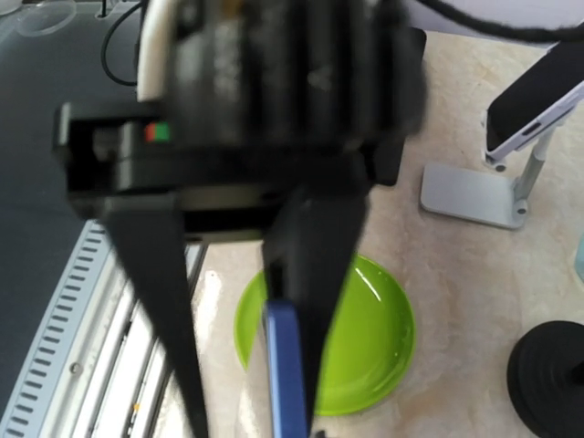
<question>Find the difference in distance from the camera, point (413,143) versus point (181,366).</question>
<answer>40.0 cm</answer>
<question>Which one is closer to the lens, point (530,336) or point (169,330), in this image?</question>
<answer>Point (169,330)</answer>
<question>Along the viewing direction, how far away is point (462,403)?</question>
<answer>35.3 cm</answer>
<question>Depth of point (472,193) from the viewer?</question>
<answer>47.0 cm</answer>
